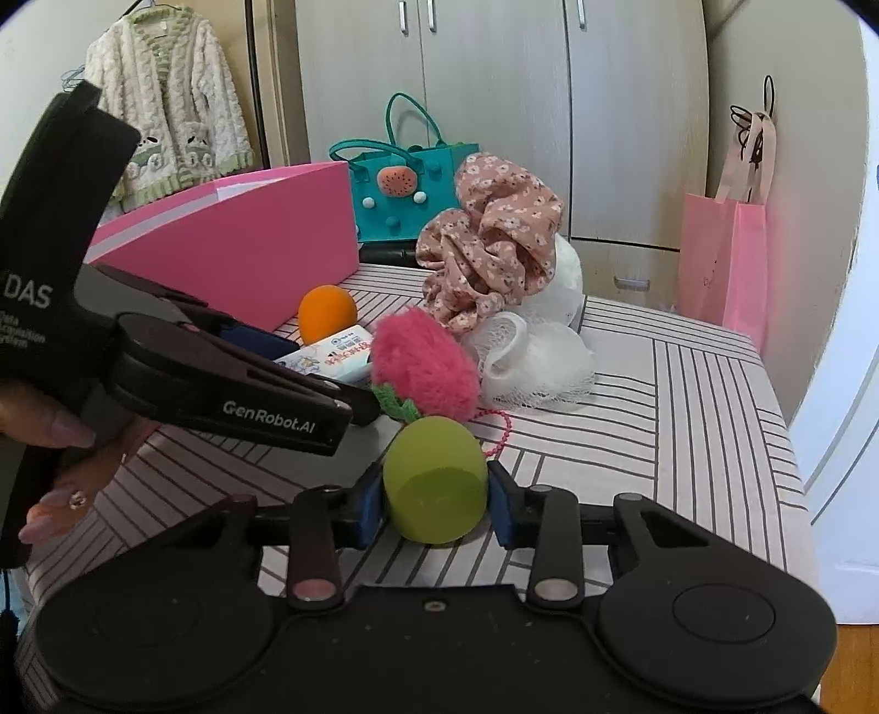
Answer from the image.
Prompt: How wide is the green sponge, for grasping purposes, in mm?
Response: 33 mm.

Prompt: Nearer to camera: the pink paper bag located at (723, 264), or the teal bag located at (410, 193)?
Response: The pink paper bag.

